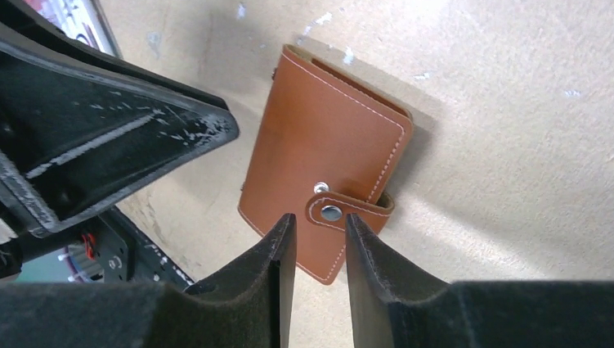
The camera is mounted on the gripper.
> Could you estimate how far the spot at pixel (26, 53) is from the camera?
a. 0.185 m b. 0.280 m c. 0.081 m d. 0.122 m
d.
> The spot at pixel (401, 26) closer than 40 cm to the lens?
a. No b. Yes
b.
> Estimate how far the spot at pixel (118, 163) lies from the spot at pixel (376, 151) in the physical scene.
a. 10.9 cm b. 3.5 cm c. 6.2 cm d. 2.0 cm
a.
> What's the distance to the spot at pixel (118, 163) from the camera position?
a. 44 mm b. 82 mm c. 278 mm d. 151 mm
d.
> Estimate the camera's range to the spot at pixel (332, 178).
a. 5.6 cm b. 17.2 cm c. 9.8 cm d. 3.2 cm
b.
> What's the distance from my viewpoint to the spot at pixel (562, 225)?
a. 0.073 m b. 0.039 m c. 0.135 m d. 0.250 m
c.
